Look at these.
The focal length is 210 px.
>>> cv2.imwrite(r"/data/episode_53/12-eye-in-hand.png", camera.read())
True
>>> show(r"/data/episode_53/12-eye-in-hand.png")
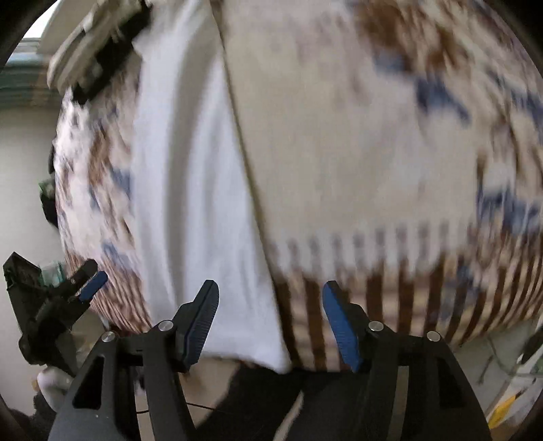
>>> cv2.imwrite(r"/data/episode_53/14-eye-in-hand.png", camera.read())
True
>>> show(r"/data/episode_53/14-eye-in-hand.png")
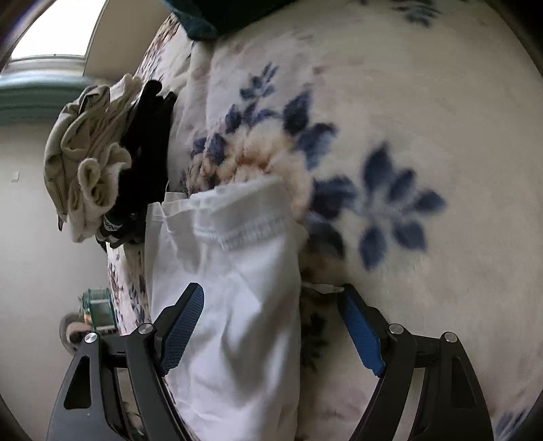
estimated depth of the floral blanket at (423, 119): 6.9 cm
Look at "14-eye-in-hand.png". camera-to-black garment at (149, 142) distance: 24.2 cm
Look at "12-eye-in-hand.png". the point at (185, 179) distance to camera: 26.1 cm
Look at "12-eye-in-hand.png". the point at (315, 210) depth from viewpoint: 22.2 cm
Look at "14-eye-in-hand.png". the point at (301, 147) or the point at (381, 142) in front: the point at (381, 142)
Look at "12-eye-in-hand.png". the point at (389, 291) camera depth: 21.1 cm
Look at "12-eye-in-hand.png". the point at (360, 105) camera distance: 17.5 cm
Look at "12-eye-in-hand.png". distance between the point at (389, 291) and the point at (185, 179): 29.4 cm
